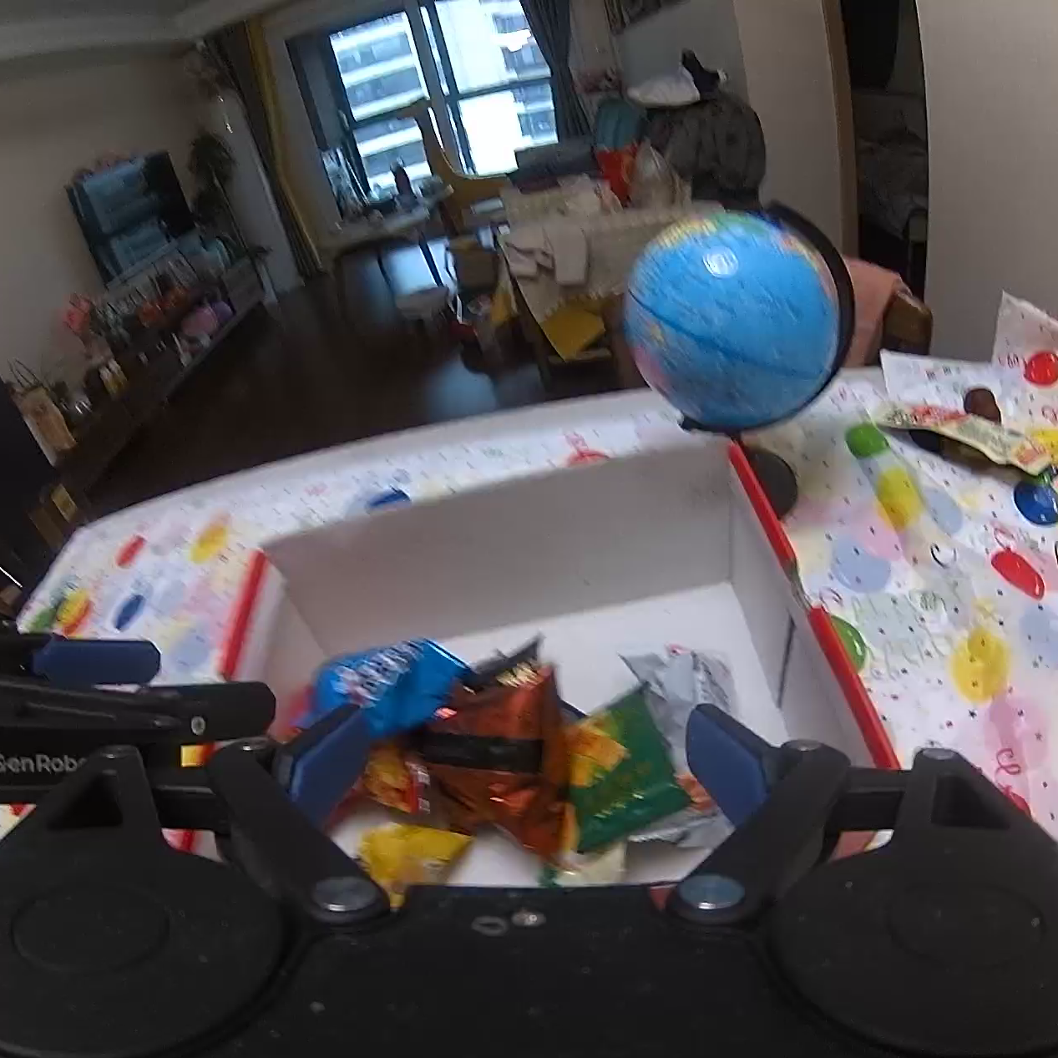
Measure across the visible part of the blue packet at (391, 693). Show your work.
Physical size ≈ 3.9 cm
Opposite edges: (380, 648), (401, 731)
Size in the image = √((401 − 380)² + (731 − 648)²) = 86 px
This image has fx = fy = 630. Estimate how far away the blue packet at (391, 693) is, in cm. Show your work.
Depth = focal length × physical size / size in the image = 630 × 3.9 / 86 = 28.6 cm
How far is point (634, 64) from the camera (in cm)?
272.8
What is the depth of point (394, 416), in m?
2.28
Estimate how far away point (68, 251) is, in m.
2.36
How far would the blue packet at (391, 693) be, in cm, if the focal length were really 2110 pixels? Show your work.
Depth = focal length × physical size / size in the image = 2110 × 3.9 / 86 = 95.7 cm
